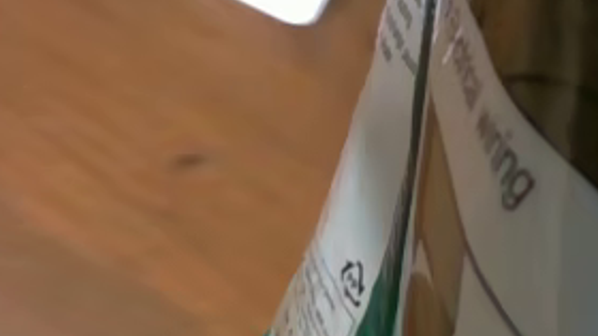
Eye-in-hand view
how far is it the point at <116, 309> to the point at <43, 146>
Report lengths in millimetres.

My estimate is 110 mm.

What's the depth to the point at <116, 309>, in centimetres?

Somewhere near 44.2 cm.

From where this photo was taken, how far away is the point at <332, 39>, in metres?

Approximately 0.536 m.

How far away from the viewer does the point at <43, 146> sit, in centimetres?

46.1 cm or so.

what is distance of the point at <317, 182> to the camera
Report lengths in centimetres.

Roughly 49.8 cm.

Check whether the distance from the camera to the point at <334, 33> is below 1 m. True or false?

True

